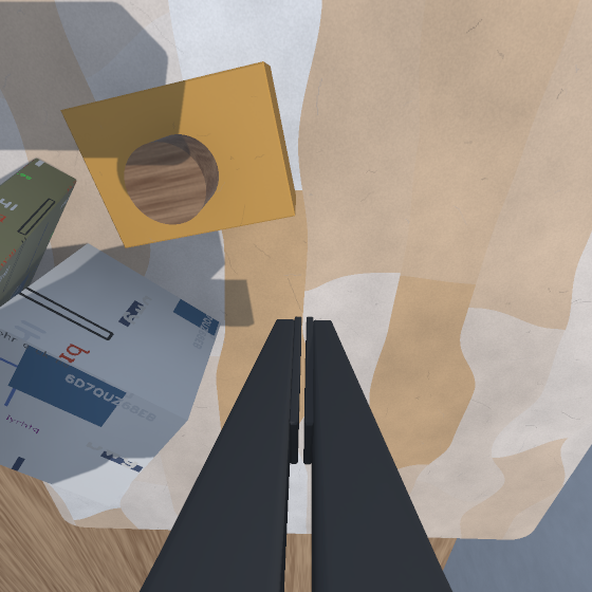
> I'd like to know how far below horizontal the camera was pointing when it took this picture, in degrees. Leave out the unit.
60
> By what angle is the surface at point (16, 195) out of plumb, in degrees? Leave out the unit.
0
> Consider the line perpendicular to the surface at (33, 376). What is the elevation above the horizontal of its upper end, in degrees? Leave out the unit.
90
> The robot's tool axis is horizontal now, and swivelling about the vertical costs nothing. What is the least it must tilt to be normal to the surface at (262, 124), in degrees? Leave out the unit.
90
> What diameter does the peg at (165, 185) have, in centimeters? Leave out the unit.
2.2
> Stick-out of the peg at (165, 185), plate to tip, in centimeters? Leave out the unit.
1.7
